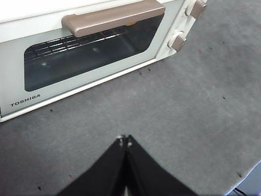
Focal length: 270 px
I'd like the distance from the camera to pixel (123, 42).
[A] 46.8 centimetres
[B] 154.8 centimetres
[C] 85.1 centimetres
[A] 46.8 centimetres
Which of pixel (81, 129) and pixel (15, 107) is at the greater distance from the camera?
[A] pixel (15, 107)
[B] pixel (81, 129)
[B] pixel (81, 129)
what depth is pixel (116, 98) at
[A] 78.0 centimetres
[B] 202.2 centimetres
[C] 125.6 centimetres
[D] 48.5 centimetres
[D] 48.5 centimetres
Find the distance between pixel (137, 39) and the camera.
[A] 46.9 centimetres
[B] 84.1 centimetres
[A] 46.9 centimetres
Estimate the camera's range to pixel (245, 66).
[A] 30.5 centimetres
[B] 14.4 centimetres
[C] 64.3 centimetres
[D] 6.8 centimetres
[C] 64.3 centimetres
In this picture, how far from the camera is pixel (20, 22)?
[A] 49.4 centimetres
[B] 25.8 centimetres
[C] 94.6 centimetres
[B] 25.8 centimetres
